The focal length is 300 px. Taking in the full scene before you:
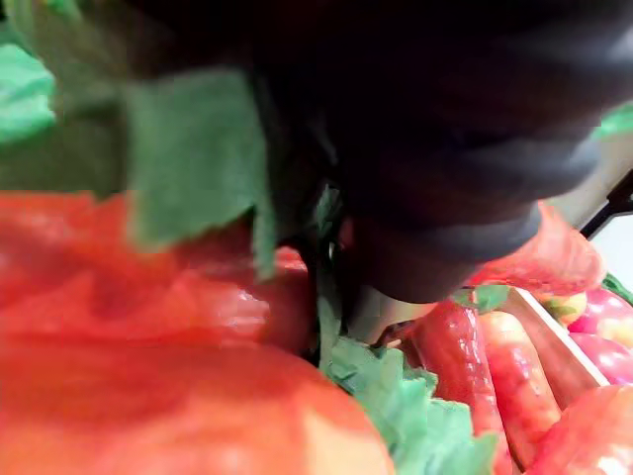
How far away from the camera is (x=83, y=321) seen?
0.05 meters

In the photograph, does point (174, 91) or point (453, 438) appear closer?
point (174, 91)

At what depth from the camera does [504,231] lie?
0.06 meters

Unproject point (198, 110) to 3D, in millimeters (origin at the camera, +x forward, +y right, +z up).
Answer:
(46, -19, 21)

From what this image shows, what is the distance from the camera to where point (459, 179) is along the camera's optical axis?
1.87 inches

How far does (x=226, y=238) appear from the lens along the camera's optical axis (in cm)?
6.5

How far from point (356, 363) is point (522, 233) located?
0.05m

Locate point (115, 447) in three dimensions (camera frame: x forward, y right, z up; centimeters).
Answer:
(4.1, -2.9, -2.7)

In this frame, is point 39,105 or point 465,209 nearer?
point 465,209

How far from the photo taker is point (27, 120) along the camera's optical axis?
0.07m

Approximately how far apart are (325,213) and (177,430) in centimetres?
6.2

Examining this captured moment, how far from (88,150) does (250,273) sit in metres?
0.04

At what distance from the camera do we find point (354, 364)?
73mm

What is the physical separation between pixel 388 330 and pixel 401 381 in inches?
0.47

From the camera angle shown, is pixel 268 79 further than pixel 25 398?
Yes

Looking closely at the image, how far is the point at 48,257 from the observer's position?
4.8 cm

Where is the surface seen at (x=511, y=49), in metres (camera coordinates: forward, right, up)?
(0.034, 0.022, 0.023)

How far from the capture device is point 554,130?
43 millimetres

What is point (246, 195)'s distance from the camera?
6.4 cm

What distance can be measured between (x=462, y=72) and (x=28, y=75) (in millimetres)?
134

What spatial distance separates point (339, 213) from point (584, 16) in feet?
0.20
